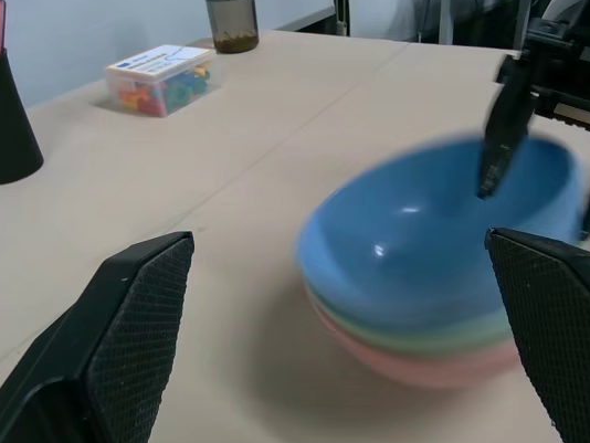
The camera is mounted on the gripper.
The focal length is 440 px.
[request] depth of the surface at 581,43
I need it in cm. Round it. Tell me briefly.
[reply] 20 centimetres or so.
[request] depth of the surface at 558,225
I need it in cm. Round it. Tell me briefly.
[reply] 17 centimetres or so.
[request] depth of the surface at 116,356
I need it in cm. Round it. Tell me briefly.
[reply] 6 centimetres or so.
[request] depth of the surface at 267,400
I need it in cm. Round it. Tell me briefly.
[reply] 24 centimetres or so.
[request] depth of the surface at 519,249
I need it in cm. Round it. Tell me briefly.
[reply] 9 centimetres or so.
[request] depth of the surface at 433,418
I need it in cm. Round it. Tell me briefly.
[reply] 23 centimetres or so.
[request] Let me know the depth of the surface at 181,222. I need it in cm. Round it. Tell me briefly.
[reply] 39 centimetres or so.
